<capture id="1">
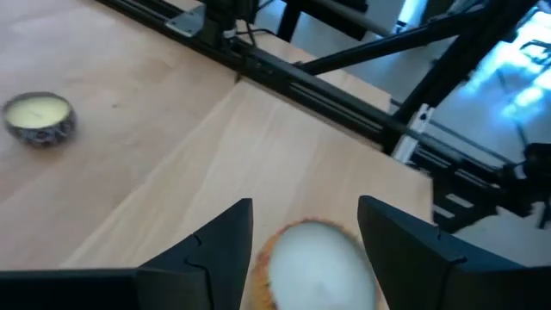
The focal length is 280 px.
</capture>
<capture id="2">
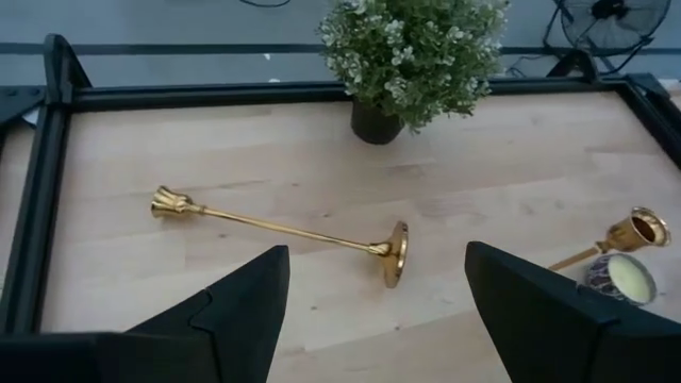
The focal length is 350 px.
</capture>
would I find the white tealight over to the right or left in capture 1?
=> left
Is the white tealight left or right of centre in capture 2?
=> right
